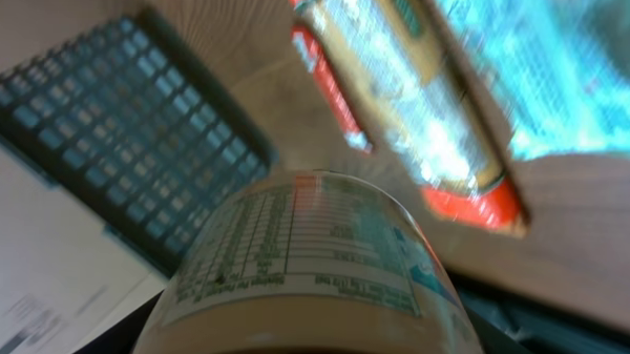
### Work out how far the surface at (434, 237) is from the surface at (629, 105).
31 centimetres

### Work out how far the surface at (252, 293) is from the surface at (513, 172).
26 centimetres

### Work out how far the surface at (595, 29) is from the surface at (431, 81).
9 centimetres

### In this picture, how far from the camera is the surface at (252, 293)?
6 centimetres

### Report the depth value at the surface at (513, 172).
26 centimetres

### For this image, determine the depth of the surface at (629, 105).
15 centimetres

